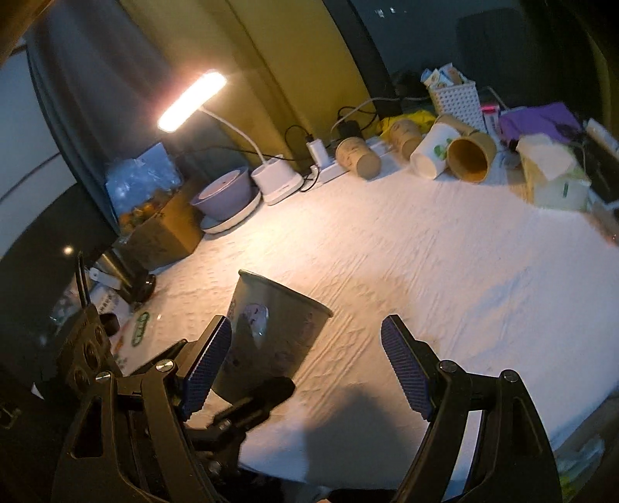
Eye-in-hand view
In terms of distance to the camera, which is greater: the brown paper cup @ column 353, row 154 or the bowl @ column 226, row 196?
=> the bowl
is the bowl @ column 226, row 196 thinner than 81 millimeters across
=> nope
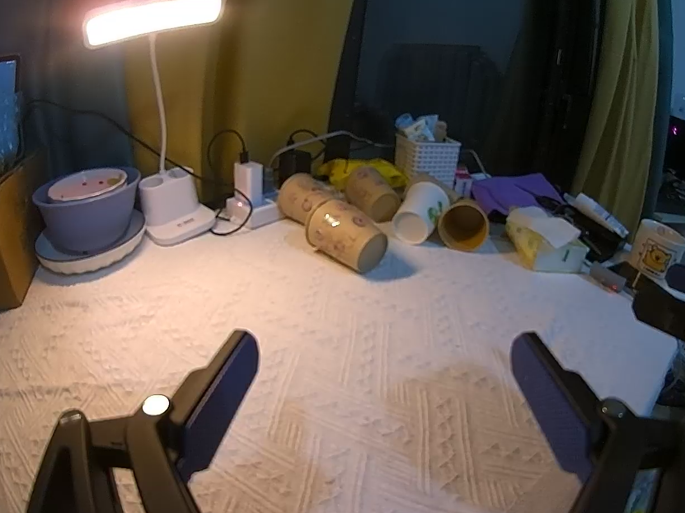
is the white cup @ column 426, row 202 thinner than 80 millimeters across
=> yep
